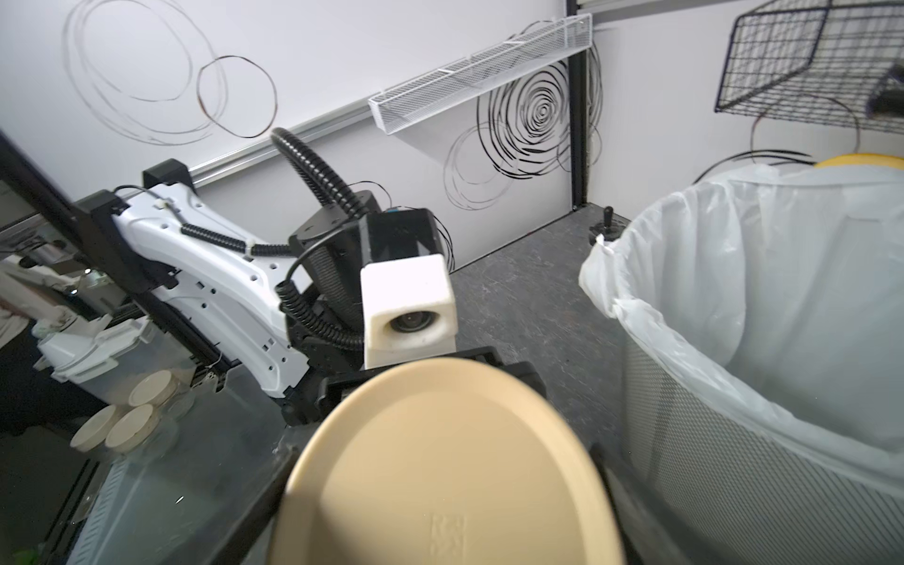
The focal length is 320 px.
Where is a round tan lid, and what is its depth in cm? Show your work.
Location: (444, 469)
Edges: (298, 461), (591, 461)
Apparent size = 591 − 298 = 293 px
True size ≈ 6.9 cm
Distance = focal length × true size ÷ apparent size = 320 × 6.9 ÷ 293 = 7.5 cm
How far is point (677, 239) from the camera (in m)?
0.312
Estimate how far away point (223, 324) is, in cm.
38.3
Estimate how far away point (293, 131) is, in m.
0.585
